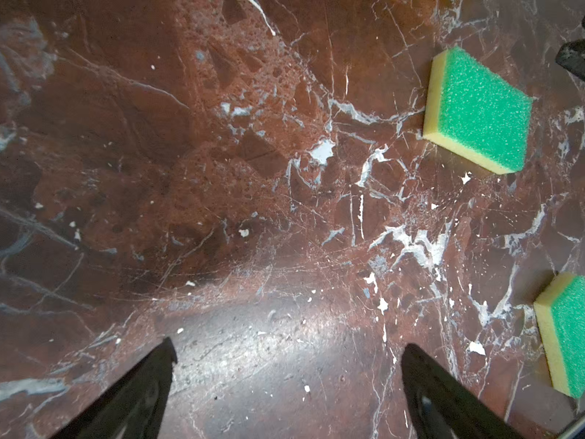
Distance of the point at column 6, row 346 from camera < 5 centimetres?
no
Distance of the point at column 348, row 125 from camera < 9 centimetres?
no
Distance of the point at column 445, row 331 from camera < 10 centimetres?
no
